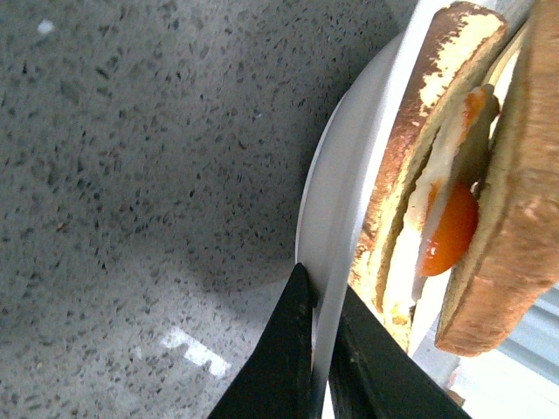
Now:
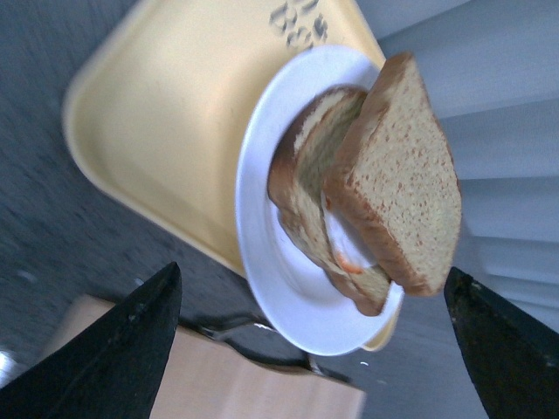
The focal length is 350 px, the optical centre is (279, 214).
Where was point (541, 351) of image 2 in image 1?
on the gripper
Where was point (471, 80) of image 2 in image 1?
out of view
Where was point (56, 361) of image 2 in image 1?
on the gripper
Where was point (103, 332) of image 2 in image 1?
on the gripper
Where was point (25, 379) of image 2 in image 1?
on the gripper
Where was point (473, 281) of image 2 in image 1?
on the gripper
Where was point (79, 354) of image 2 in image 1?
on the gripper
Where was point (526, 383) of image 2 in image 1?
on the gripper
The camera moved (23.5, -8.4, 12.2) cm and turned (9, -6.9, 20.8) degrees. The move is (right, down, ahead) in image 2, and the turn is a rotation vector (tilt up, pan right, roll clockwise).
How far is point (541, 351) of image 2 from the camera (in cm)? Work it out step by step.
In image 1: it moves with the camera, so can't triangulate
Depth ~ 6.7 cm
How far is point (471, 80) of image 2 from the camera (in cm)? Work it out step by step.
In image 1: out of view, so can't triangulate
Depth ~ 31.2 cm
